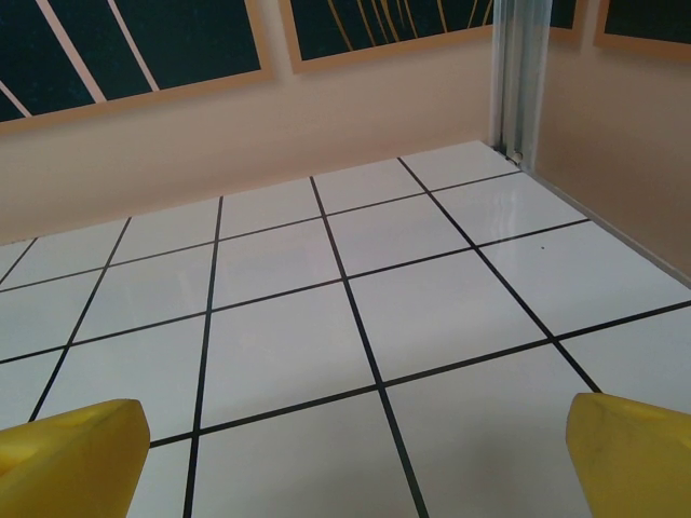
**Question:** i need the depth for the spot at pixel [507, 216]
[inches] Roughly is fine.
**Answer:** 14

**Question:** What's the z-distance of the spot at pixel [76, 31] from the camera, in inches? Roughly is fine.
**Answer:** 15

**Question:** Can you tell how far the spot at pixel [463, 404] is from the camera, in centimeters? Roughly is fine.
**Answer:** 21

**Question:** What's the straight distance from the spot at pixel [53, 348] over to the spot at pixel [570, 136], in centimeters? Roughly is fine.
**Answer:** 48

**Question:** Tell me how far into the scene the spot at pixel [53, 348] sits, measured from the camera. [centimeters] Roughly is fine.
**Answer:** 30

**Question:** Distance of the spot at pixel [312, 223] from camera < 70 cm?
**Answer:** Yes

